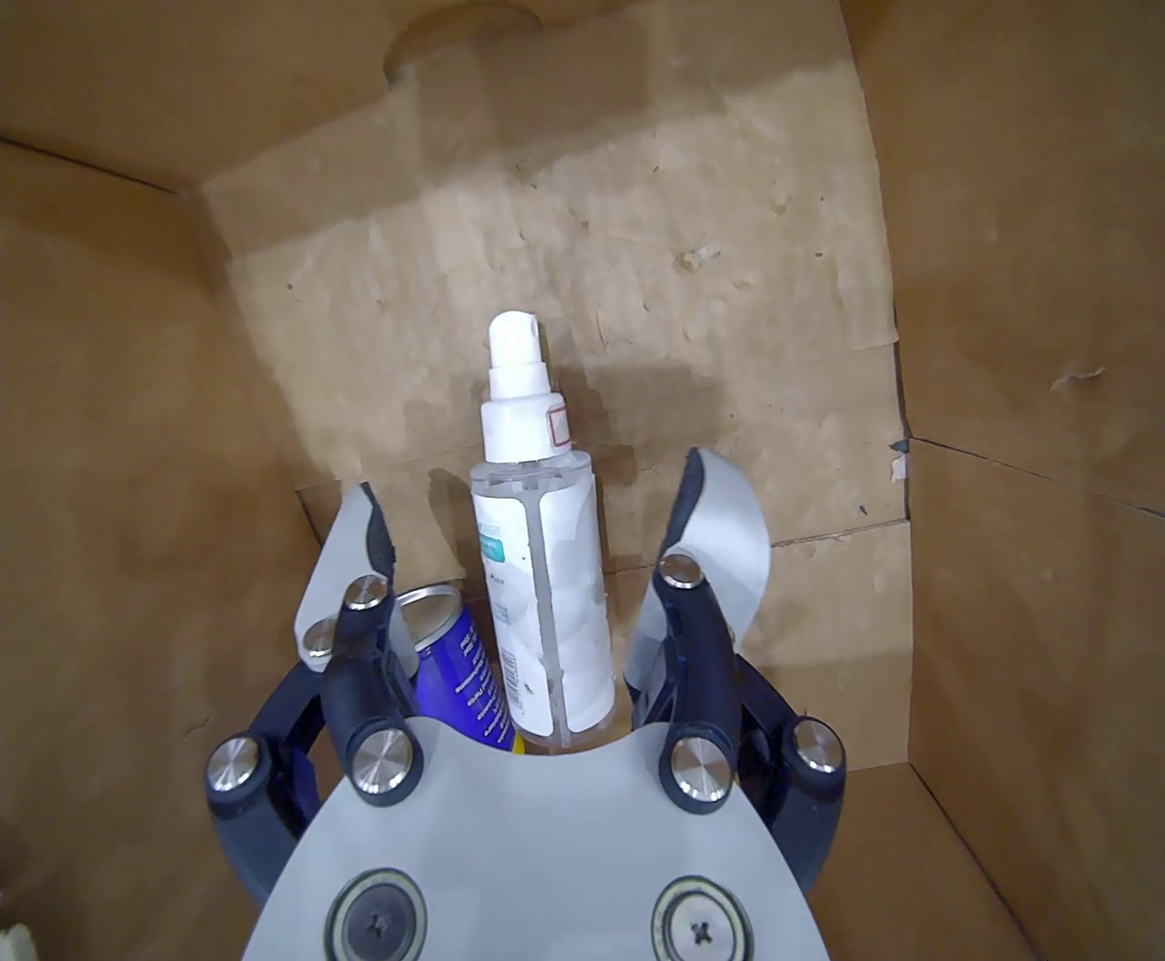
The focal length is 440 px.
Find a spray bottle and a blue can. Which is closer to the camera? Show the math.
Spray bottle: pixel (535, 509), depth ≈ 12.6 cm
Blue can: pixel (459, 692), depth ≈ 16.8 cm
Depths: 12.6 < 16.8
Closer: spray bottle
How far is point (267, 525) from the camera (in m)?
0.179
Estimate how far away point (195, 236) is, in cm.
16.0
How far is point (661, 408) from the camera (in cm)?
15.3
